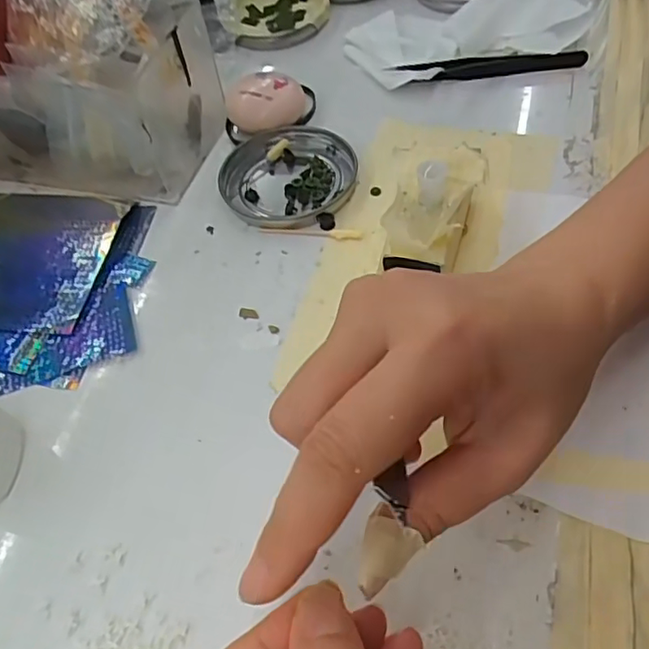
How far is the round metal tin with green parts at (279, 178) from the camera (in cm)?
33.8
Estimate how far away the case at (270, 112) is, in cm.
36.2
